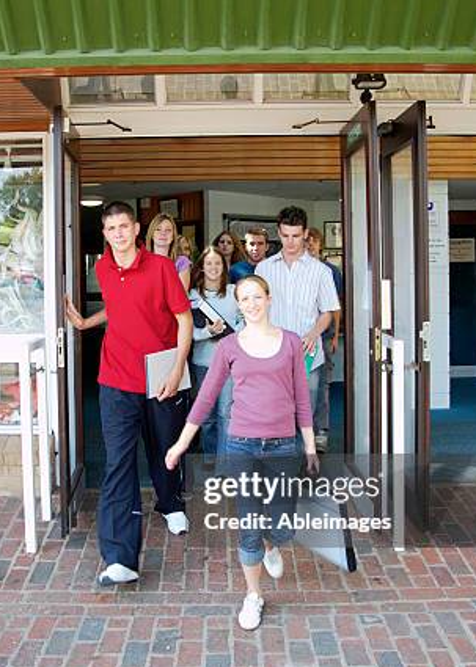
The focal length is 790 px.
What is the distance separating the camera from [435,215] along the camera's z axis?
8.21m

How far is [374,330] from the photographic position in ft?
16.0

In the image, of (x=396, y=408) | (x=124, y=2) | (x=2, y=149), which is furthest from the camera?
(x=2, y=149)

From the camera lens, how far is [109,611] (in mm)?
3882

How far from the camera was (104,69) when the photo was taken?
13.0 ft

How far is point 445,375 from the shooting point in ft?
27.7

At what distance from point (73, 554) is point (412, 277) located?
273 cm

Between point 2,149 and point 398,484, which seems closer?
point 398,484

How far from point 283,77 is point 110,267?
8.70 ft

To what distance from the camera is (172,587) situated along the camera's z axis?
13.6 feet

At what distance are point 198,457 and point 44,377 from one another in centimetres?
133

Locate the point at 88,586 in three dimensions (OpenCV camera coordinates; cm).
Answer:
(-79, 135, 417)

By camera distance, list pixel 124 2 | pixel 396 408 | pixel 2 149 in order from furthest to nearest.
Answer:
pixel 2 149 → pixel 396 408 → pixel 124 2

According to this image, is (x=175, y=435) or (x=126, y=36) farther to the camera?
(x=175, y=435)

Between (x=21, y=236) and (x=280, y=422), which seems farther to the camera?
(x=21, y=236)

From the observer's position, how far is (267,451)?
3.72 metres

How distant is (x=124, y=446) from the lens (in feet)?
13.8

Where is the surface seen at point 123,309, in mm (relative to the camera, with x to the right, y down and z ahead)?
(-629, -129, 4313)

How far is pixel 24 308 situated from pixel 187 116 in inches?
78.1

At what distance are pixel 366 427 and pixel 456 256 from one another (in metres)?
6.14

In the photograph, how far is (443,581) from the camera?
4181 mm

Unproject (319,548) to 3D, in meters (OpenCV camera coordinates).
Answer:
(0.46, 1.21, 4.42)

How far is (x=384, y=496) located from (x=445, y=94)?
3435mm
